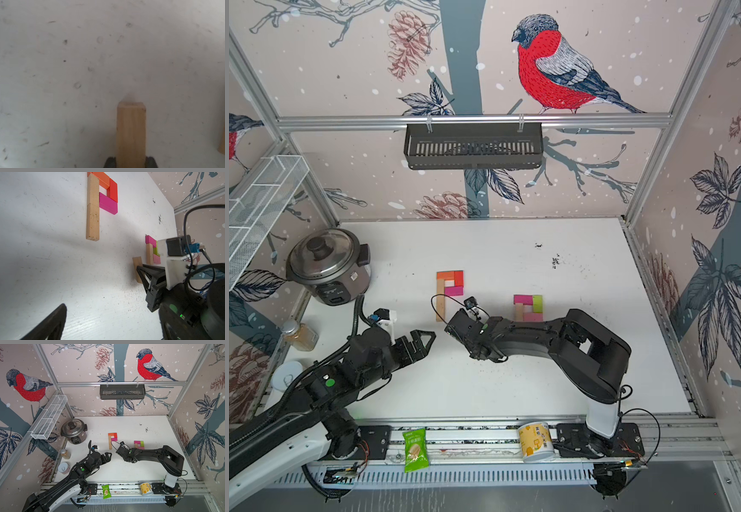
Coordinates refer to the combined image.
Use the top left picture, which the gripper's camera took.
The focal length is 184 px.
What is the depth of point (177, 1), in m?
0.14
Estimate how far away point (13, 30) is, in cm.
9.9
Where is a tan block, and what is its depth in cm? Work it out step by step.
Location: (130, 127)
Edge pixels: (115, 164), (145, 164)
Size in the image = 145 - 115 = 30 px
True size ≈ 1.4 cm
Depth = focal length · true size / size in the image = 184 · 1.4 / 30 = 8.6 cm
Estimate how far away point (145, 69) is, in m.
0.12
